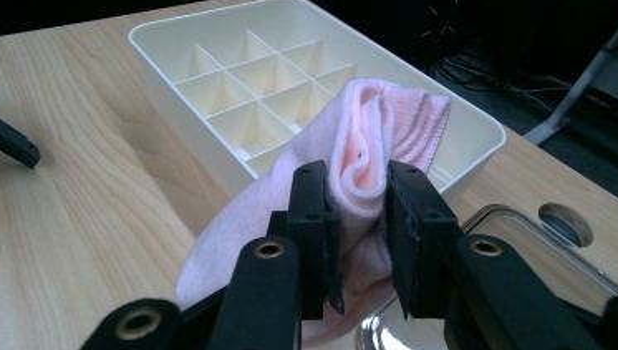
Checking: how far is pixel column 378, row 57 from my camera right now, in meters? 0.352 meters or so.
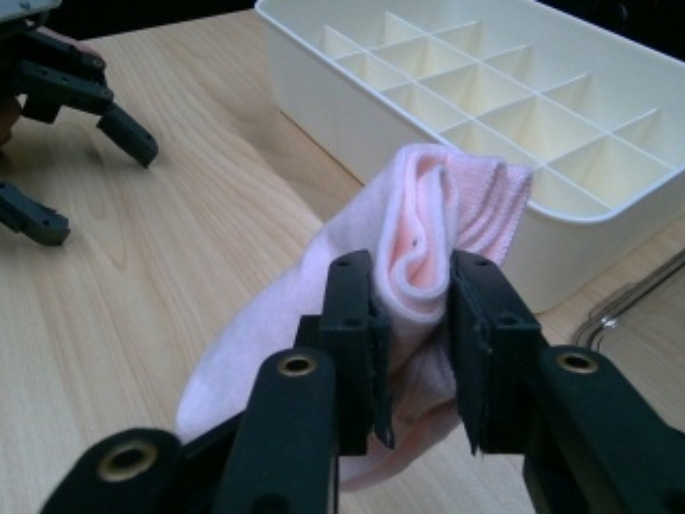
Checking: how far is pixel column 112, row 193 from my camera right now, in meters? 0.313 meters or so.
